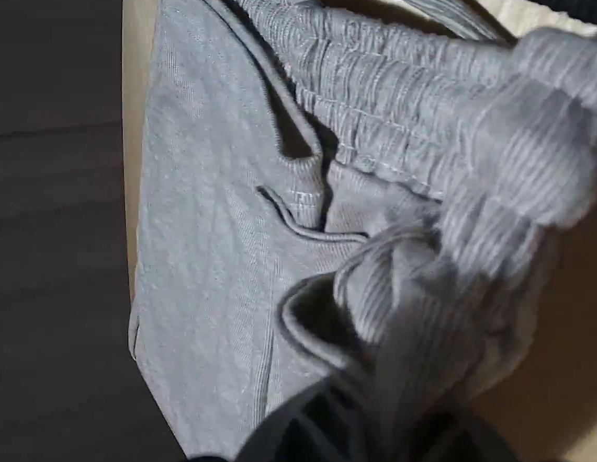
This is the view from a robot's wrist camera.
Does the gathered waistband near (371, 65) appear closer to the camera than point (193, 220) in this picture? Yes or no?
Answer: yes
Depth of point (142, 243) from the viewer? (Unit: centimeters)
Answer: approximately 45.9 centimeters
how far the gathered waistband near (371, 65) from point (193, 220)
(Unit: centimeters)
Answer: approximately 21.1 centimeters
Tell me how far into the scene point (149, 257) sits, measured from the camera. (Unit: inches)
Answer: approximately 17.6 inches
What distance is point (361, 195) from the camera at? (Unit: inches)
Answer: approximately 6.9 inches
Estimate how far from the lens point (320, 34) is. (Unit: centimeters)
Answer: approximately 17.6 centimeters
